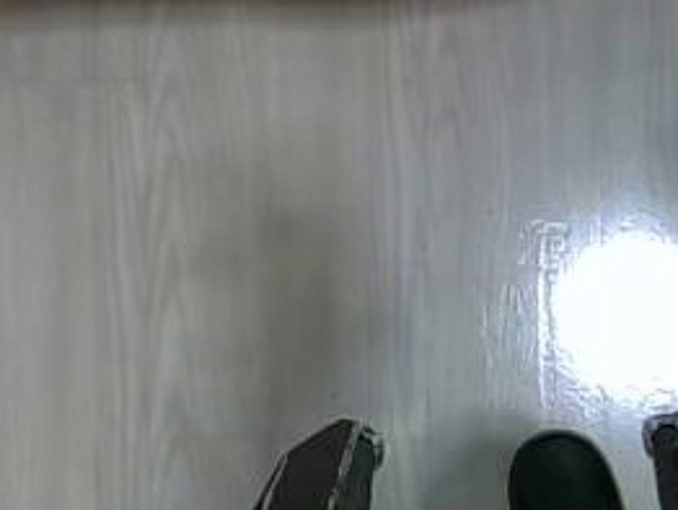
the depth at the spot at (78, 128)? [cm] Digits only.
68

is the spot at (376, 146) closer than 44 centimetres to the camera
no

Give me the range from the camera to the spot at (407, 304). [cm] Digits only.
66

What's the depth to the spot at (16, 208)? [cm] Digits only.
69

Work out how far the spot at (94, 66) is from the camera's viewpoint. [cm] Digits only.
68

